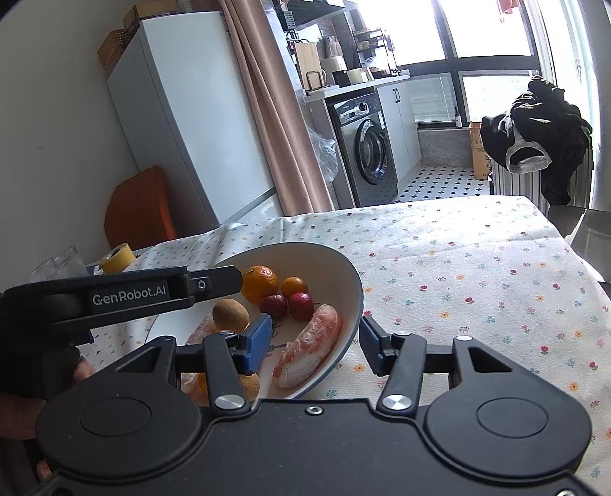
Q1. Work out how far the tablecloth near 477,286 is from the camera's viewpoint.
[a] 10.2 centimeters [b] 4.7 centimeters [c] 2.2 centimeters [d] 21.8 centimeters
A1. d

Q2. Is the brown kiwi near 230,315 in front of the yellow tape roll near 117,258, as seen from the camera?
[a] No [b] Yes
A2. b

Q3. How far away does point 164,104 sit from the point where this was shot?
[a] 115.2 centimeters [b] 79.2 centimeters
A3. b

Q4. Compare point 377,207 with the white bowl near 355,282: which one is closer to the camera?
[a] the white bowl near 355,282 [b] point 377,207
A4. a

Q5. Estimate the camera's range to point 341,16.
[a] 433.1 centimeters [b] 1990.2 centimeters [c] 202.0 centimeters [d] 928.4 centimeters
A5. c

